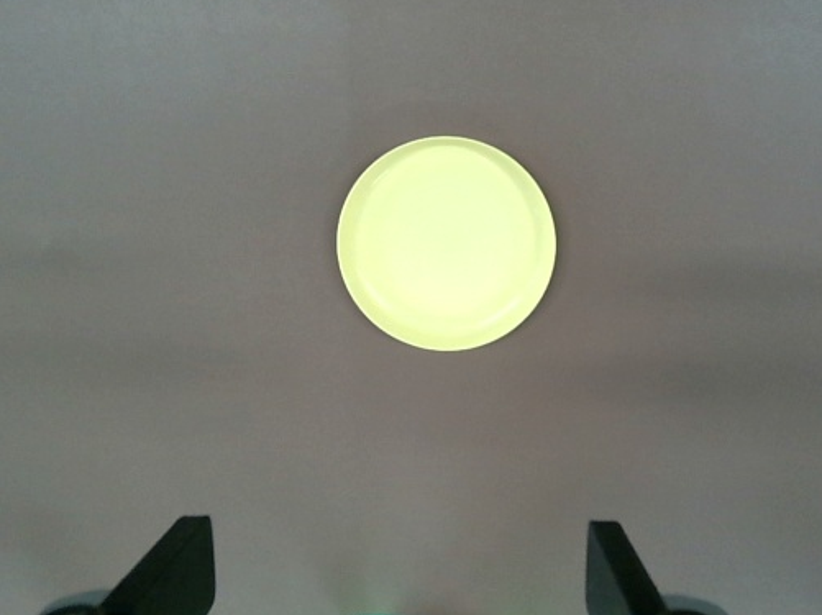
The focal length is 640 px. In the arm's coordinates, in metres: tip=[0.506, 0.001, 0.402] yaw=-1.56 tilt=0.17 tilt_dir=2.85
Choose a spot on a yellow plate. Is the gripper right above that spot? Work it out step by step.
Yellow plate: pixel (447, 245)
Going straight down, the gripper lands at: (454, 246)
Error right in the image ~ -0.007 m
Error up in the image ~ 0.001 m
Image right, in the arm's axes = (cos(yaw), sin(yaw)) = (cos(-1.56), sin(-1.56)) = (0.011, -1.000)
Image up, in the arm's axes = (-sin(yaw), cos(yaw)) = (1.000, 0.011)
Move = error right * image right + error up * image up = -0.007 * (0.011, -1.000) + 0.001 * (1.000, 0.011) = (0.001, 0.007) m
Goal = tip + move = (0.506, 0.001) + (0.001, 0.007) = (0.507, 0.008) m
Distance to move = sqrt(0.001**2 + 0.007**2) = 0.007 m
Lined up (within 0.02 m)? 0.007 < 0.02, so yes
